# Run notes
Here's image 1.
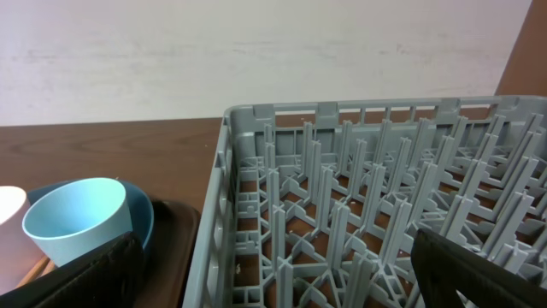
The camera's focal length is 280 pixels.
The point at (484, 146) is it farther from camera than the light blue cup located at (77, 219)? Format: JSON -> {"result": true}
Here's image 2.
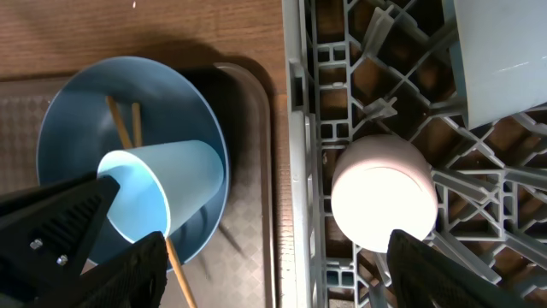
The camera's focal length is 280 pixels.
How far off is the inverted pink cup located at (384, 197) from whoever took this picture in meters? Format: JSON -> {"result_m": 0.152}
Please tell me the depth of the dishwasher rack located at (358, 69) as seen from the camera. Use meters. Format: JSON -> {"result_m": 0.247}
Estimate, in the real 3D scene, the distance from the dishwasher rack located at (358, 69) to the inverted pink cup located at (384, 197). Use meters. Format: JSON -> {"result_m": 0.138}
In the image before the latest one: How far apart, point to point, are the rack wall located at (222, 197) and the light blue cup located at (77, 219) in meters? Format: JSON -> {"result_m": 0.148}
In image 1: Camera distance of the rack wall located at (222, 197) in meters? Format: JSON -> {"result_m": 0.252}
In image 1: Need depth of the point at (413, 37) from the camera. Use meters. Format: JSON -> {"result_m": 0.557}
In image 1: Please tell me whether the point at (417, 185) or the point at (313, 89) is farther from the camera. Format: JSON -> {"result": "point at (313, 89)"}
